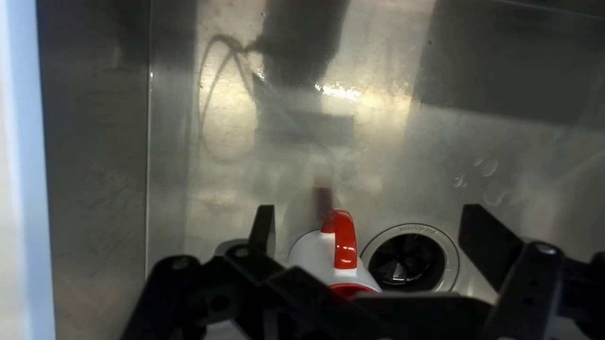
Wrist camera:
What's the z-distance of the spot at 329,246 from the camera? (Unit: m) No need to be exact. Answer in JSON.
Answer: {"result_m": 0.32}
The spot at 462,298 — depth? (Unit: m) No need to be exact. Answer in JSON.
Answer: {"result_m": 0.10}
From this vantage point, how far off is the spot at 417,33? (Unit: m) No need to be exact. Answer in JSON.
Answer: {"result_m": 0.31}
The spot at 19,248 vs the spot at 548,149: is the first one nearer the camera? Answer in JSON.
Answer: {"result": true}
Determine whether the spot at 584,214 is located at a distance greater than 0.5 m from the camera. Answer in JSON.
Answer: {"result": false}
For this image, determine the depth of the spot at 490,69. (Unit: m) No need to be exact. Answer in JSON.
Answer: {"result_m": 0.33}
